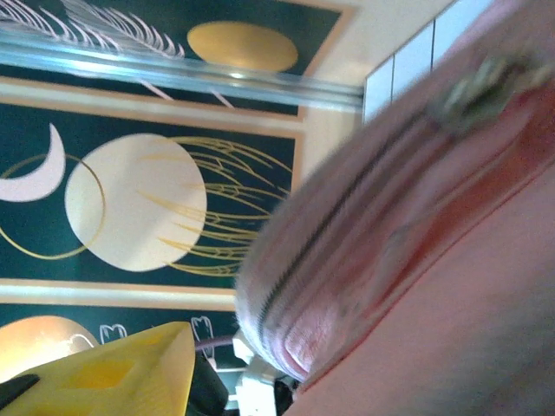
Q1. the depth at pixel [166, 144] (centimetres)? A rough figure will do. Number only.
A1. 64

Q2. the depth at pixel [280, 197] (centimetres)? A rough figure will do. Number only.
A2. 68

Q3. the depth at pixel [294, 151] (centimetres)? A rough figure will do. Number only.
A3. 68

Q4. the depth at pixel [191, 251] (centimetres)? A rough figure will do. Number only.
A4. 65

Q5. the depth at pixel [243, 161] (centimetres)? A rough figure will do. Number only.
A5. 67

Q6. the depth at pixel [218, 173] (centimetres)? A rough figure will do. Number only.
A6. 66

